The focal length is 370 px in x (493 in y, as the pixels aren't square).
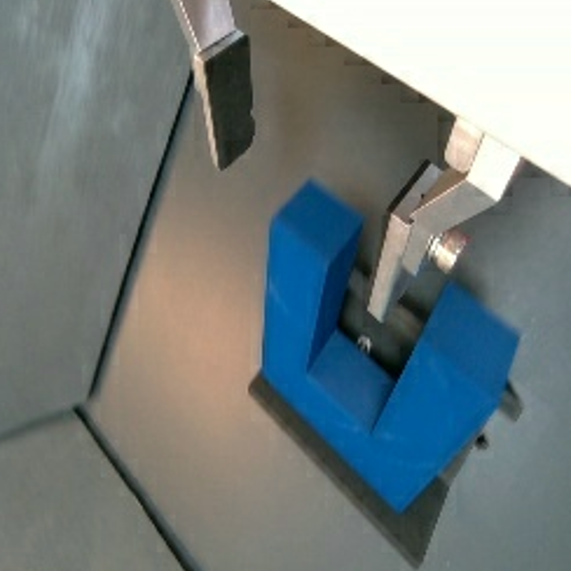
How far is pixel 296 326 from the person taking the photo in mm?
180

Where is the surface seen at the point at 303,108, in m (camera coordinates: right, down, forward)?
(0.012, -0.091, 0.250)

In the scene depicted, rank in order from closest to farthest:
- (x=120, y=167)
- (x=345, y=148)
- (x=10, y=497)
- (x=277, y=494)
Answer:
(x=345, y=148) → (x=277, y=494) → (x=120, y=167) → (x=10, y=497)

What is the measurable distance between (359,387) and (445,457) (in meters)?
0.05

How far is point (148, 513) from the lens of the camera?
1.044 ft

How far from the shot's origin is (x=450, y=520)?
0.706 ft

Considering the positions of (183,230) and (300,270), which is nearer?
(300,270)

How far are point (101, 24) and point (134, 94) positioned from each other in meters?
0.04

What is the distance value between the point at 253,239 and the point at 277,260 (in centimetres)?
10.4

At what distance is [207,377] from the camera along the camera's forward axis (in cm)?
28.9

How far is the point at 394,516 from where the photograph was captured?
0.20 meters

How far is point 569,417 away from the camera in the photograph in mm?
190

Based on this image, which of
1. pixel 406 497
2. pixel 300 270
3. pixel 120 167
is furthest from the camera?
pixel 120 167

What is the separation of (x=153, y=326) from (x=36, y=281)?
9.8cm

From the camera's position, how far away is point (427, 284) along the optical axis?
8.62 inches

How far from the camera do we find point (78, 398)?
33.5 cm

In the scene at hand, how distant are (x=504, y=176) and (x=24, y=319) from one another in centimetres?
35.1

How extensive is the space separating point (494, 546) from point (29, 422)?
15.23 inches

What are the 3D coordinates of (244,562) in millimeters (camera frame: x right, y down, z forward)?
(-32, 160, 277)

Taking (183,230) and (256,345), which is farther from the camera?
(183,230)

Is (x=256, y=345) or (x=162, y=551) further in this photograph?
(x=162, y=551)

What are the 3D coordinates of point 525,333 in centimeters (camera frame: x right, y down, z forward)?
(13.0, 2.0, 19.8)

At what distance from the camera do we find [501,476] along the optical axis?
20.4 centimetres
